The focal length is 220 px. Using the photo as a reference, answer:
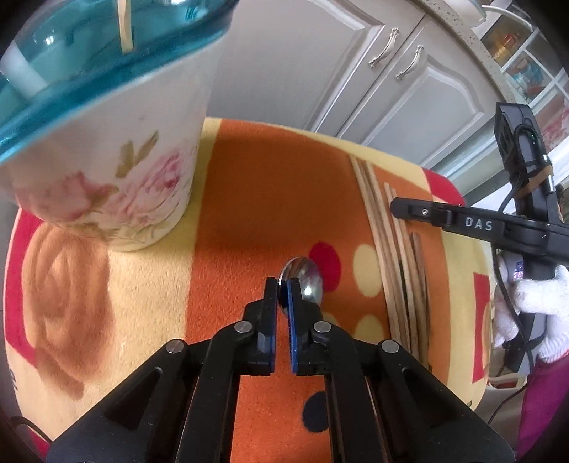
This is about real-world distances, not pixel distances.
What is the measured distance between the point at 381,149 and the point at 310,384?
63.5 centimetres

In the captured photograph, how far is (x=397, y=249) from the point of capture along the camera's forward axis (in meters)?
0.178

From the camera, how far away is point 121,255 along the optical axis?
0.370 feet

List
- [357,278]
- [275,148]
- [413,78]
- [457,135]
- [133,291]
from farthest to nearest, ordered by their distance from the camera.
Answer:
[457,135] → [413,78] → [275,148] → [357,278] → [133,291]

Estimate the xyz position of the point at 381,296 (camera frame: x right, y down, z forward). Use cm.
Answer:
(8.1, 5.1, 15.9)

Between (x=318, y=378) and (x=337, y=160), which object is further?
(x=337, y=160)

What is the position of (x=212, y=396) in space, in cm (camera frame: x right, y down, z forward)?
(-1.8, 4.3, 4.4)

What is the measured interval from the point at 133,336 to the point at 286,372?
0.097 m

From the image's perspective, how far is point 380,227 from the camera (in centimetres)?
17.9

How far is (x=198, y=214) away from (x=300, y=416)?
0.154 metres

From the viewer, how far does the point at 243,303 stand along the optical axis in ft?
0.419

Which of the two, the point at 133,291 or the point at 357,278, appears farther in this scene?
the point at 357,278

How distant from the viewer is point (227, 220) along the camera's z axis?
144 millimetres

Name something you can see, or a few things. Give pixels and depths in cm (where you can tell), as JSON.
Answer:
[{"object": "cup", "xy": [107, 153], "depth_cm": 3.9}, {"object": "cloth", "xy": [270, 199], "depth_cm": 15.9}, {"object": "metal spoon", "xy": [304, 285]}]

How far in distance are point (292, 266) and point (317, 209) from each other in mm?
54

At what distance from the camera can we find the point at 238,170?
6.31 inches

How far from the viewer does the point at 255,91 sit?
37.4cm

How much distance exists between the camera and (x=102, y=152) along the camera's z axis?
0.037 metres
